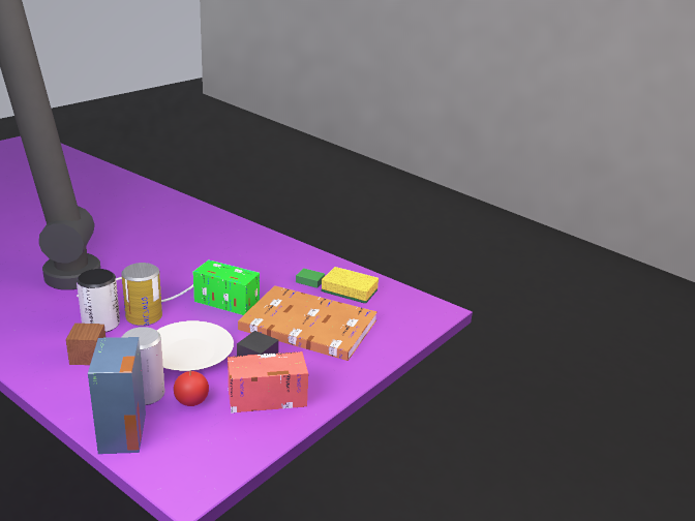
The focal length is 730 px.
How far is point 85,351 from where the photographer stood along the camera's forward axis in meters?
1.304

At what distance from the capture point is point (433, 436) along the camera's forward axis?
8.326 feet

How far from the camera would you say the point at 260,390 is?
1215 mm

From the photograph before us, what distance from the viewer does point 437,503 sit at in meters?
2.261

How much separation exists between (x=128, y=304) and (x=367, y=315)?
0.482 meters

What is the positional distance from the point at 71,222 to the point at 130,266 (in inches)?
7.40

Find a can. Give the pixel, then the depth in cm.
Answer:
[142,294], 140.7 cm

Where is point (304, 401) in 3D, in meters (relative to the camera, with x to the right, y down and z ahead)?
(-0.074, 0.243, 1.246)

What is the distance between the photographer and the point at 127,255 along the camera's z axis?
171.0cm

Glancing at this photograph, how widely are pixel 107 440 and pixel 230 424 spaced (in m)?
0.200

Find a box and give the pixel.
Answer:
(225, 286)

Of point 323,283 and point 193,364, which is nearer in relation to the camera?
point 193,364

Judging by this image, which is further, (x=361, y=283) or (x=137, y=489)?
(x=361, y=283)

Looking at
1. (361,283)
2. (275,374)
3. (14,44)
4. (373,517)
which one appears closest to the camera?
(275,374)

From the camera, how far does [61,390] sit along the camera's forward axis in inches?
49.16

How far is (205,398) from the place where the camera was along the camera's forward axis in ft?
4.025

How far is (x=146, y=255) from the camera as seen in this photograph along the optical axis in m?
1.716

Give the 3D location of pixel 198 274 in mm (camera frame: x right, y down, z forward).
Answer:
(-313, 29, 1505)

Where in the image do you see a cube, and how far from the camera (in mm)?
[83,342], 1295 mm

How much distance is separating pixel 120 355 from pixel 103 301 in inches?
12.74
